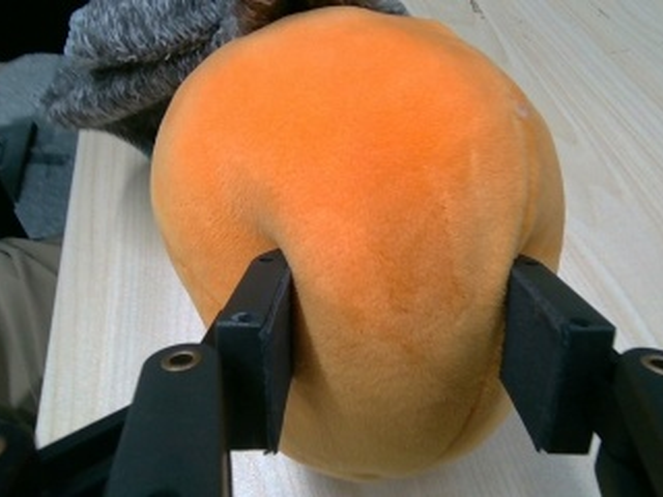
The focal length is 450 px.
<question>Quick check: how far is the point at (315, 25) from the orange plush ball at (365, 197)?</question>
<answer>About 4.4 centimetres.</answer>
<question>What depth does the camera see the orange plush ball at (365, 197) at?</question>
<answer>About 7.7 centimetres.</answer>
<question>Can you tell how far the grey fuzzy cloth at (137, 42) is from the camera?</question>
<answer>About 15.3 centimetres.</answer>
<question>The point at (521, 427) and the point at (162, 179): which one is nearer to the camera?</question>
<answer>The point at (162, 179).</answer>
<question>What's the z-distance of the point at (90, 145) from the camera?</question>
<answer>About 24.5 centimetres.</answer>
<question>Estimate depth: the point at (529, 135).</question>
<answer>About 8.4 centimetres.</answer>
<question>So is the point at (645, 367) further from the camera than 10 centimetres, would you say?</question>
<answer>No.</answer>
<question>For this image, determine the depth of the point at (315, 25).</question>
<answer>About 9.6 centimetres.</answer>
